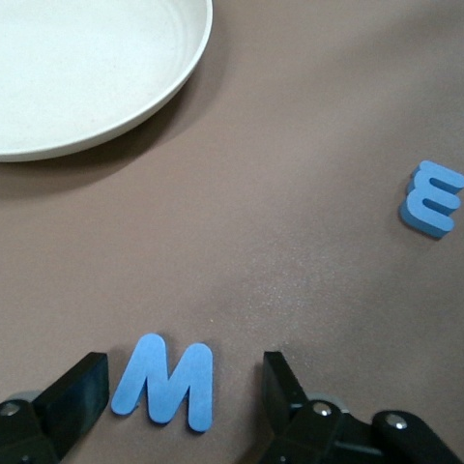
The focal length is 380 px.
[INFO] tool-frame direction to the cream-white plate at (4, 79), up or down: up
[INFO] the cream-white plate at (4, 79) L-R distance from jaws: left by 11 cm
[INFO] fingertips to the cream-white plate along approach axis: 6 cm
